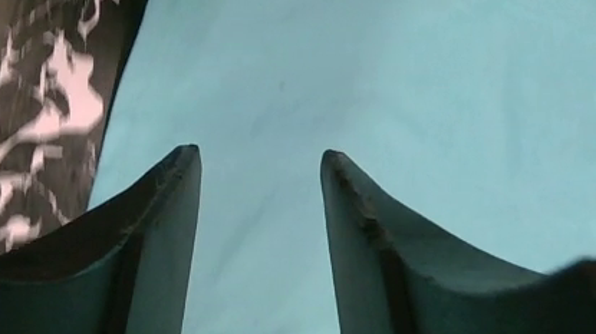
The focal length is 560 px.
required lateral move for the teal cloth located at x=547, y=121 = Right
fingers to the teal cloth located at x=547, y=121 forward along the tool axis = 10 centimeters
